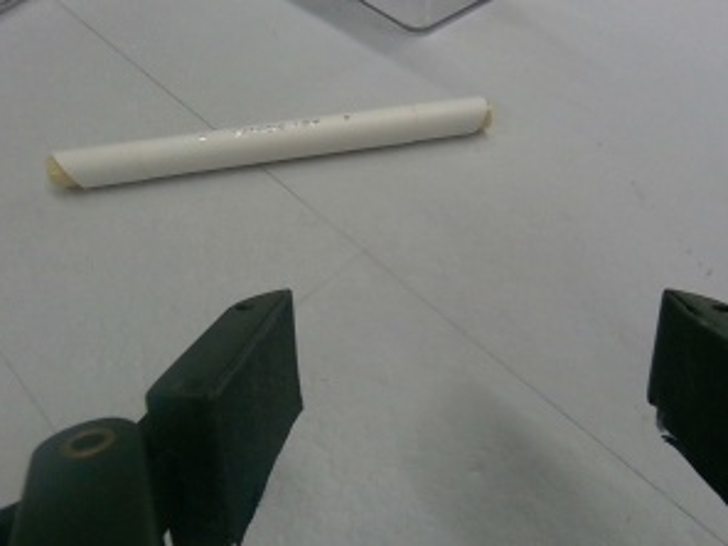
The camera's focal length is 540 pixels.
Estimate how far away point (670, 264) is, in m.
0.170
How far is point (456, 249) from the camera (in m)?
0.169
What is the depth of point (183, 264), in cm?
16.1
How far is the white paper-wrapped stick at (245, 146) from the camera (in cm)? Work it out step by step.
Physical size ≈ 14.7 cm
Opposite edges: (47, 173), (489, 114)
Size in pixels = sqrt((489 - 47)^2 + (173 - 114)^2) = 446 px
Distance = focal length * physical size / size in pixels = 540 * 14.7 / 446 = 17.8 cm
